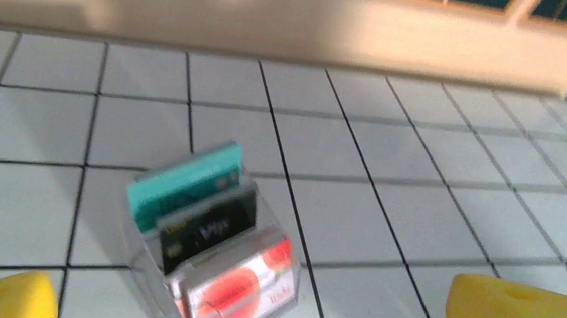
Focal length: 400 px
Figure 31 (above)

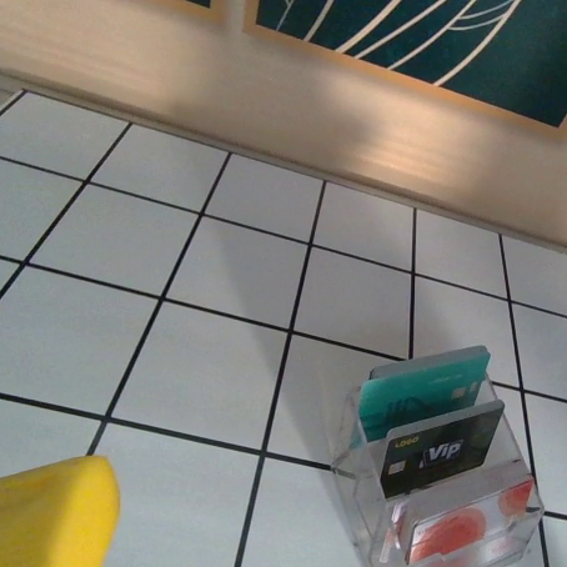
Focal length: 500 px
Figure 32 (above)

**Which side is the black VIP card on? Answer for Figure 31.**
Left

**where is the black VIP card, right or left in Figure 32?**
Right

